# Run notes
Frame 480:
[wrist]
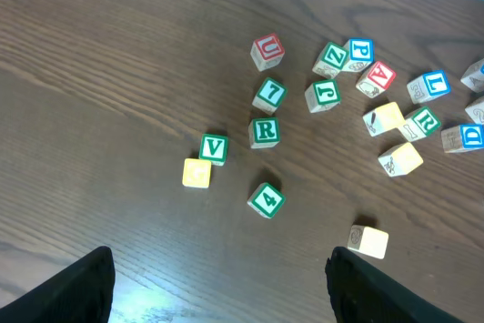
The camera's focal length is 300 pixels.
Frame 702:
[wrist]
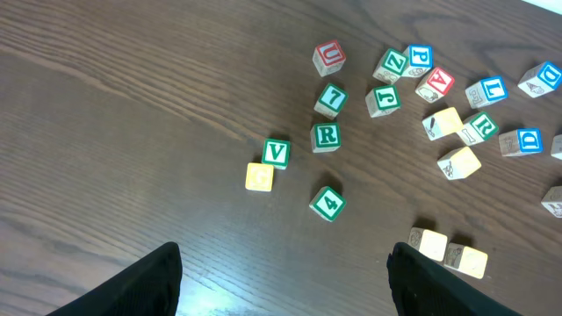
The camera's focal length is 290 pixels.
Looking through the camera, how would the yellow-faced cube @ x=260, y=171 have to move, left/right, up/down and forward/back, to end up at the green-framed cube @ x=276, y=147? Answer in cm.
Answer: 1.8 right, then 2.8 up, then 0.6 forward
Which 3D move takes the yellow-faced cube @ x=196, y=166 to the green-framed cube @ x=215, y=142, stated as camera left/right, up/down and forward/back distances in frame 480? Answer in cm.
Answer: 2.1 right, then 2.8 up, then 0.5 forward
